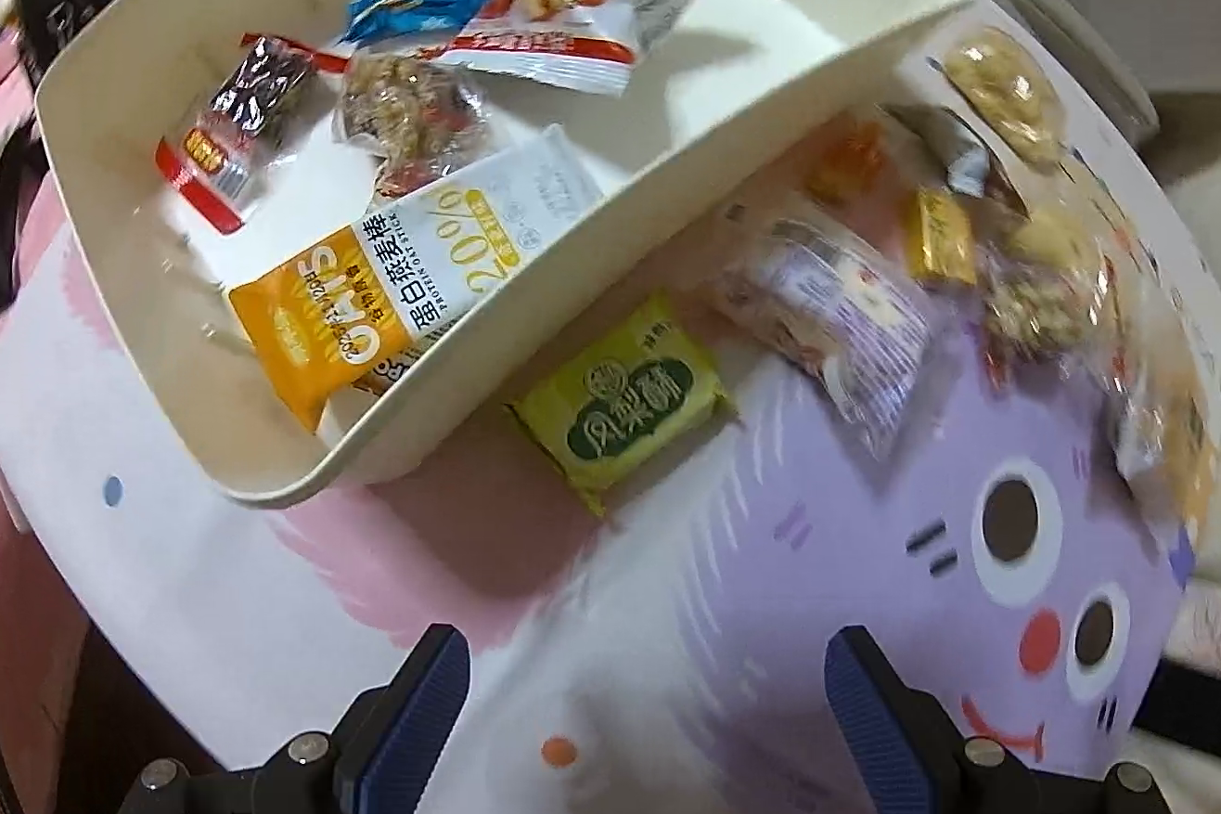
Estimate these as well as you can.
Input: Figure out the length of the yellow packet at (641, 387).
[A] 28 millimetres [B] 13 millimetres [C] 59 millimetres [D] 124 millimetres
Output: C
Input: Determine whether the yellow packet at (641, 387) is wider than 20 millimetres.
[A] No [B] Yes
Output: B
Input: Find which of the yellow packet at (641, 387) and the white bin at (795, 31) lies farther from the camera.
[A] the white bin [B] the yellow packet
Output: A
